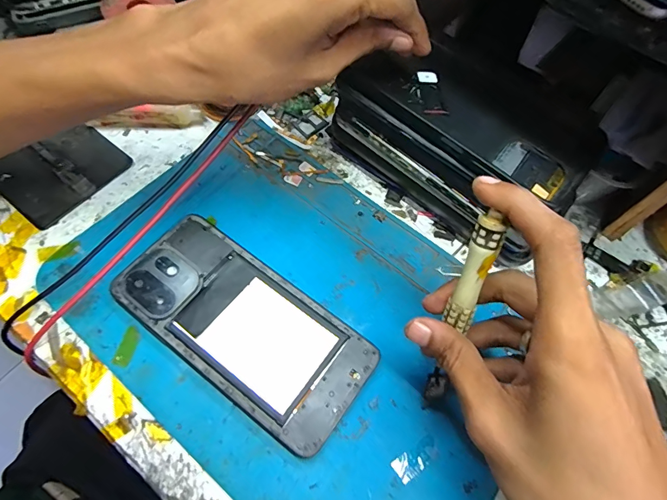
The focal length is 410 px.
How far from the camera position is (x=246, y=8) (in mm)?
187

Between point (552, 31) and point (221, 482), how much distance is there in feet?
1.21

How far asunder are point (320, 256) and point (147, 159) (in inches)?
6.16

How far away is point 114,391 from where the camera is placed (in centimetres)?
23.7

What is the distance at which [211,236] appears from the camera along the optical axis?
0.28 metres

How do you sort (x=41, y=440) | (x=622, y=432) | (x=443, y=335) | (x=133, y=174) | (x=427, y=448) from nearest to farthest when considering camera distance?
(x=622, y=432), (x=443, y=335), (x=427, y=448), (x=133, y=174), (x=41, y=440)

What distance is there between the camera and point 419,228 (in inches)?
11.76

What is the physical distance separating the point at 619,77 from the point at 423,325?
8.96 inches

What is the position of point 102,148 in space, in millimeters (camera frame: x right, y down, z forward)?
(-175, -77, 309)

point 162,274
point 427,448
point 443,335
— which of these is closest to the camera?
point 443,335

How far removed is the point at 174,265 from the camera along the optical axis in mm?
263

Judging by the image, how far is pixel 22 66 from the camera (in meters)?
0.20

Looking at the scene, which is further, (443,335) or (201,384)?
(201,384)

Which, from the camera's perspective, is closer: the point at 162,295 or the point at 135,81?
the point at 135,81

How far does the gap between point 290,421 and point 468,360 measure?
0.345 ft

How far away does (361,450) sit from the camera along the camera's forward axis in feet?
0.75

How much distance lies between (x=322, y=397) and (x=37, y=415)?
1.604 ft

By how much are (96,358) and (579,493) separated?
24.9 centimetres

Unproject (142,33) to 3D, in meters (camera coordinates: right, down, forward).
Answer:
(-0.092, -0.104, 0.196)

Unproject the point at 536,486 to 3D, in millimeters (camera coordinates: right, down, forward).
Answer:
(73, 86, 148)

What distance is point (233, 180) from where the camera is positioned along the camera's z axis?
12.17 inches

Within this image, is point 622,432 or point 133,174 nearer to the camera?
point 622,432

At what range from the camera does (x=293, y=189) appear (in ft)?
1.01
